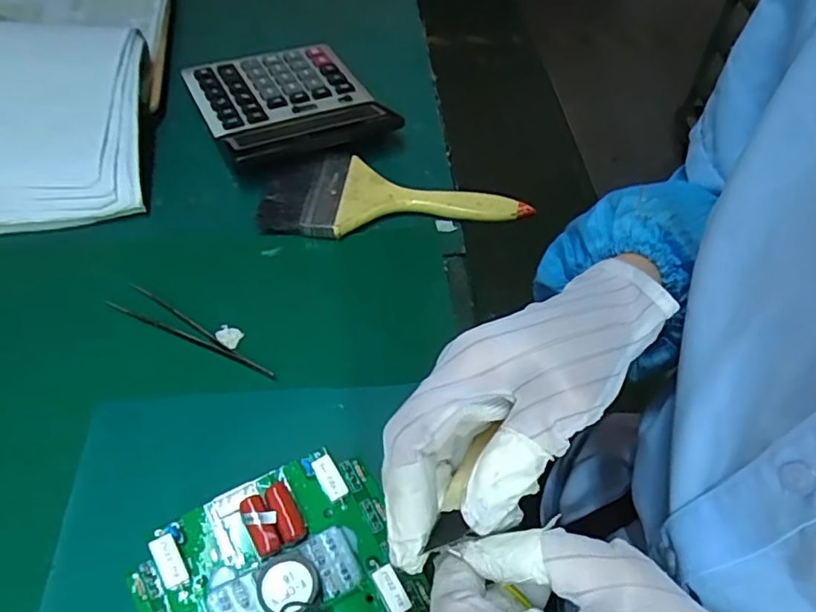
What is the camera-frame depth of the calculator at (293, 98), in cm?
51.9
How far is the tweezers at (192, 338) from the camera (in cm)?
38.6
